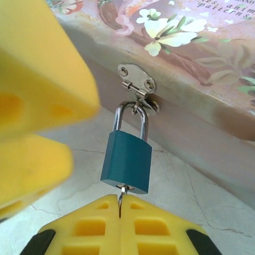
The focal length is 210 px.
<question>Forward distance along the gripper's axis, fingertips to the teal padlock at column 126, row 162 in centimetres?</question>
<answer>The teal padlock at column 126, row 162: 0.7 cm.</answer>
<question>If we only count the gripper's forward direction, how far is the hasp at column 135, row 85 from the fingertips in centimetres?</question>
<answer>Roughly 3.5 cm.</answer>
<question>For alignment with the pink tin at column 204, row 47, what lateral step should the arm take in centimetres?</question>
<answer>It comes to 3.7 cm to the right.</answer>
<question>How far do I need to slide sideways to line up with the hasp at column 135, row 85 in centimetres?</question>
<answer>0.8 cm to the right, approximately.</answer>
<question>Distance the end effector must still advance to draw even with the pink tin at column 204, row 47 in centimetres?</question>
<answer>Approximately 2.9 cm.</answer>
